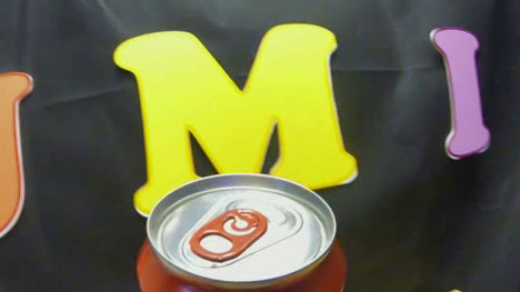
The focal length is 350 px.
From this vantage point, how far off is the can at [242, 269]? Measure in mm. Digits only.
85
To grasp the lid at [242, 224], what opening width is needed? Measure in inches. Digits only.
2.1
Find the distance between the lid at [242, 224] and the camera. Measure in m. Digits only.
0.098
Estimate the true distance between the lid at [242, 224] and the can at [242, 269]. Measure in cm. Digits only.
1.7
